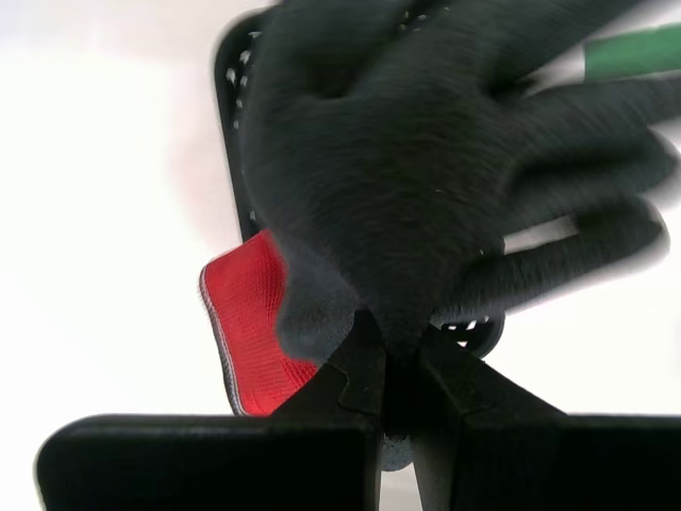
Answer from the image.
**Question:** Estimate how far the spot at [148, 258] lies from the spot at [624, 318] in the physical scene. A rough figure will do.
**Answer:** 33 cm

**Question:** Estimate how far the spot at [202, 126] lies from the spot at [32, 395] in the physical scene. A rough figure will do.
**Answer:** 23 cm

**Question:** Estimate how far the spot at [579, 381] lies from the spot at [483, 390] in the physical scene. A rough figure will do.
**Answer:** 27 cm

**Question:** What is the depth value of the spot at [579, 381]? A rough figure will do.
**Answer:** 28 cm

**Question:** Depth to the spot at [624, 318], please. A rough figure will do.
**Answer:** 28 cm

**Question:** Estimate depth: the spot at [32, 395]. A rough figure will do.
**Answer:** 30 cm

